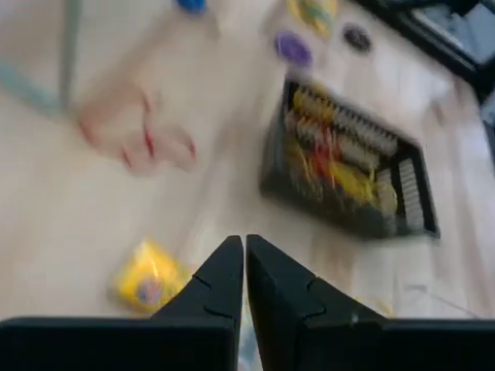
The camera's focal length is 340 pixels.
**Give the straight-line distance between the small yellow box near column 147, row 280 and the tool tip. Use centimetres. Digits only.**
10.2

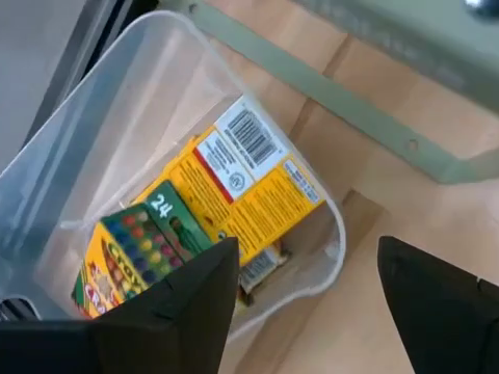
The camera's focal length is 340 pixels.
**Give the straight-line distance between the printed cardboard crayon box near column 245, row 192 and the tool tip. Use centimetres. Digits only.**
7.9

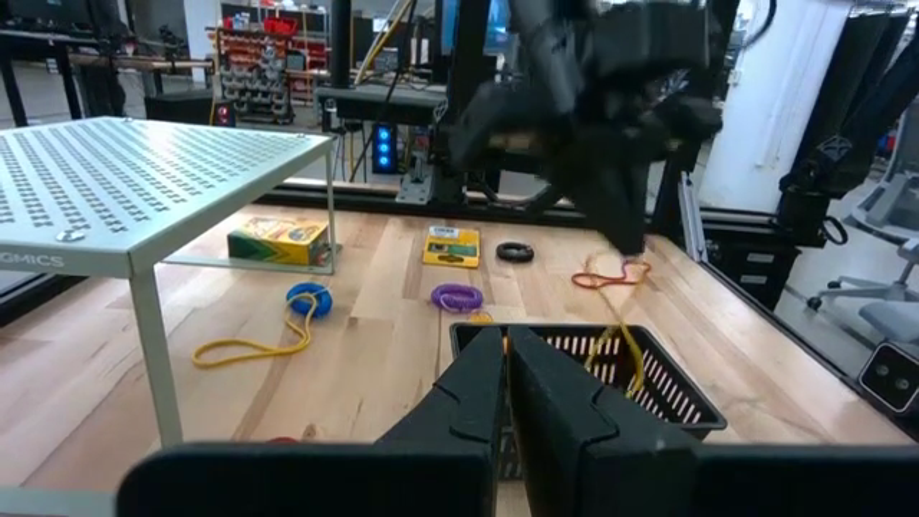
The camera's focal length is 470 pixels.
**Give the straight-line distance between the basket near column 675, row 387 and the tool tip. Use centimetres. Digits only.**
25.5

